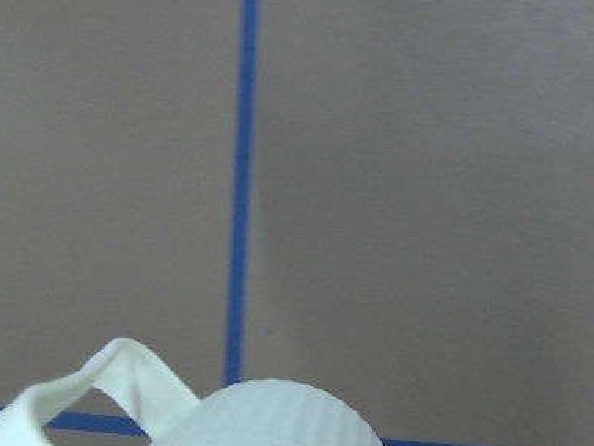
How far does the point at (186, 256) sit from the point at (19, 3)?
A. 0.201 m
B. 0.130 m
A.
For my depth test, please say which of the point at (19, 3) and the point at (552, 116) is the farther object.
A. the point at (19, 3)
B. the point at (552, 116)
A.
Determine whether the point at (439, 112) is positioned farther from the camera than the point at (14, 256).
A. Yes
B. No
B.
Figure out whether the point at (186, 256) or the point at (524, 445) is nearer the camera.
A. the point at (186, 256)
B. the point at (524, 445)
B.
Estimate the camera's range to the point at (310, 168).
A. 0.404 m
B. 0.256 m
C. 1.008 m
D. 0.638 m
A.
